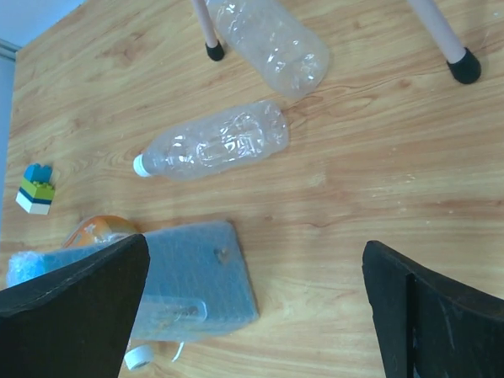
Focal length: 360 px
Seen from the reverse side of a transparent slide of this photo, which side of the bottle at [218, 142] is the white cap at [139, 168] on: left or right?
A: left B: right
Answer: B
To look directly at the white cap at [139, 168], should a person sharing the camera's viewpoint turn right or left?
A: left B: right
Answer: A
